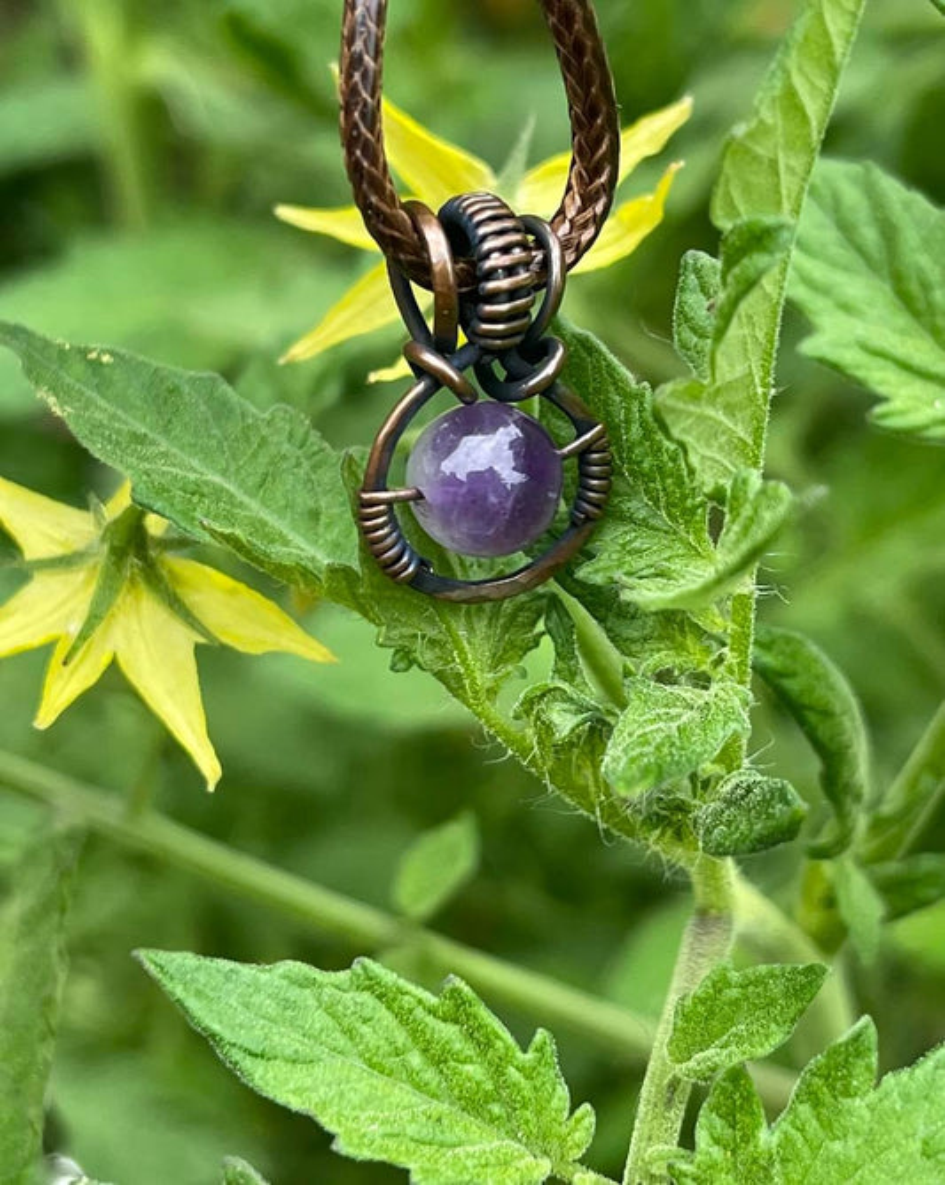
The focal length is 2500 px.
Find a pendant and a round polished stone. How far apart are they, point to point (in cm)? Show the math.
Pendant: pixel (486, 431), depth ≈ 15.5 cm
Round polished stone: pixel (484, 479), depth ≈ 15.2 cm
Gap across the image ≈ 0.3 cm
Depth gap = 15.5 − 15.2 = 0.3 cm
Straight-line distance = √(gap across the image² + depth gap²) = √(0.3² + 0.3²) = 0.4 cm
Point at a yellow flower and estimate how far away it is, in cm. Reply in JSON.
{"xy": [467, 176], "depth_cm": 19.1}
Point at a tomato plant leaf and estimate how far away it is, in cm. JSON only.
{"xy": [821, 724], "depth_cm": 17.8}
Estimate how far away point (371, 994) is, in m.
0.151
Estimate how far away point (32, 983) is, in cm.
18.5
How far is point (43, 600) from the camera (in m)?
0.179
